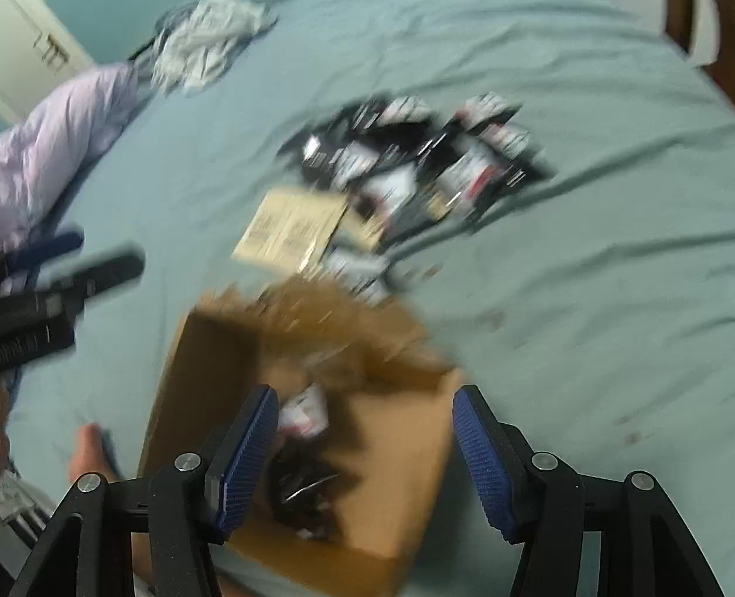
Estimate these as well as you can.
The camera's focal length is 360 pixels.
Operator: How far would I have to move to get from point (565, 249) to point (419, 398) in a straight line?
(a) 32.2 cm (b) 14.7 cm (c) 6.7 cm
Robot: (b)
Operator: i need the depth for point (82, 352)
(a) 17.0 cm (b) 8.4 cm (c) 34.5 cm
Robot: (c)
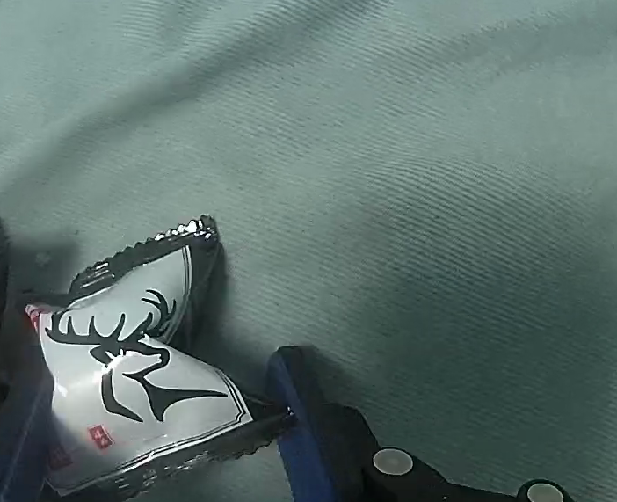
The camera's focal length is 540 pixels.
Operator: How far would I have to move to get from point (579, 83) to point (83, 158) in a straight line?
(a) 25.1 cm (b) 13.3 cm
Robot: (b)
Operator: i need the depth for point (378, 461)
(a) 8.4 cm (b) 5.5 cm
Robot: (a)
